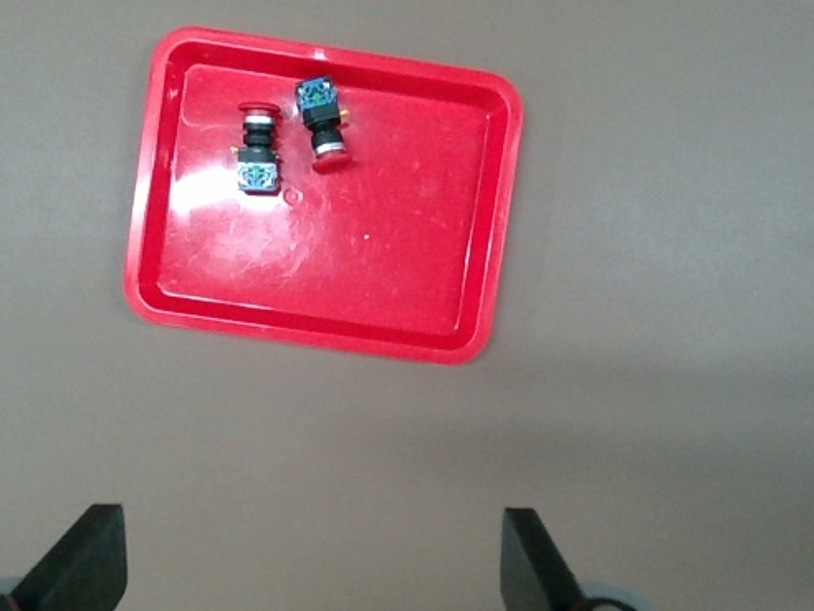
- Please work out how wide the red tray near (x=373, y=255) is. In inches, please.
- 13 inches
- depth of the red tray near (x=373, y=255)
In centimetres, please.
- 60 centimetres
